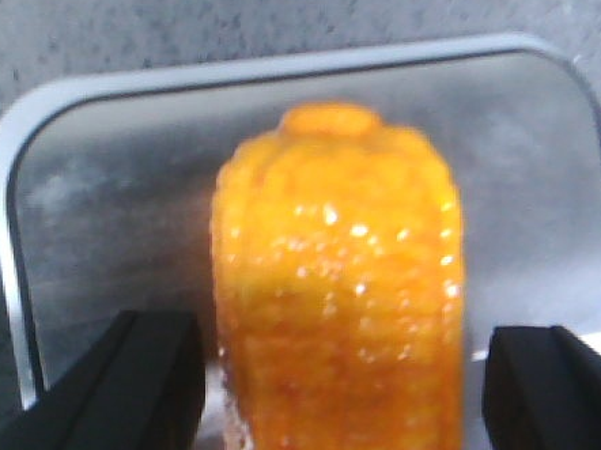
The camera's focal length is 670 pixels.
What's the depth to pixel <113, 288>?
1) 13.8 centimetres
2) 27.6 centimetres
1
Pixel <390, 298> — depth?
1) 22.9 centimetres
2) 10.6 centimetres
2
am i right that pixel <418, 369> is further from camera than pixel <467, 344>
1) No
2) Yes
1
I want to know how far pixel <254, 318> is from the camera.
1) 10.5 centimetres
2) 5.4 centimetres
1
